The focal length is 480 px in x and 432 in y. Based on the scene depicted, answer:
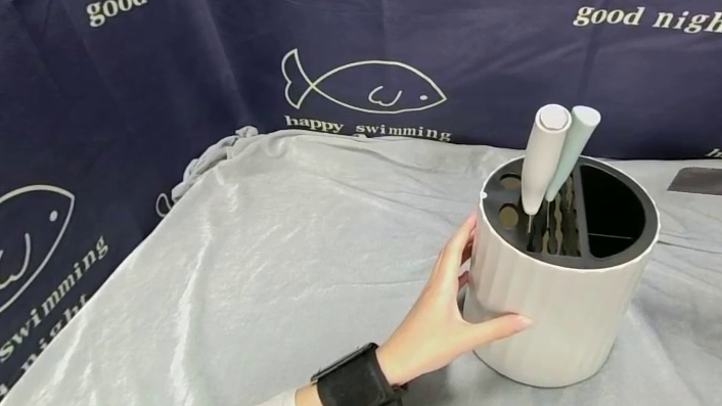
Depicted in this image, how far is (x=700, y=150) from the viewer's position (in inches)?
23.80

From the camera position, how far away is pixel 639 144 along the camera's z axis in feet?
2.040

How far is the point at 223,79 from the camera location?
2.449 ft

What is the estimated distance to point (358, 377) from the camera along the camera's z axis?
1.289 ft

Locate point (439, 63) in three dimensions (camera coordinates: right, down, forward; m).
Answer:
(0.098, -0.196, 0.582)

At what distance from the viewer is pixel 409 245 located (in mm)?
620

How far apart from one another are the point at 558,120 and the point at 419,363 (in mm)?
238

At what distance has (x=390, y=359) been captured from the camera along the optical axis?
0.396 meters

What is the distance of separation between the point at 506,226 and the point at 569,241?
0.164ft

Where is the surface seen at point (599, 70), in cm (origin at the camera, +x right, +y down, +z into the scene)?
(29.3, -17.9, 53.1)

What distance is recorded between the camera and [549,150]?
0.308 metres

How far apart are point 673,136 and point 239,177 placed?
628mm

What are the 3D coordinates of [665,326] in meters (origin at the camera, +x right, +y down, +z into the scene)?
(0.329, 0.151, 0.486)

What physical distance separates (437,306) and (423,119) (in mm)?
358

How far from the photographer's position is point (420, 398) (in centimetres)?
47.7

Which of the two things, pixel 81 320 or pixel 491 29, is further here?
pixel 81 320

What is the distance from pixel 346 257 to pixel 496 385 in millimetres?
238

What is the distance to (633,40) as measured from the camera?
0.489 meters

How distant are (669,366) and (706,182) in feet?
0.734
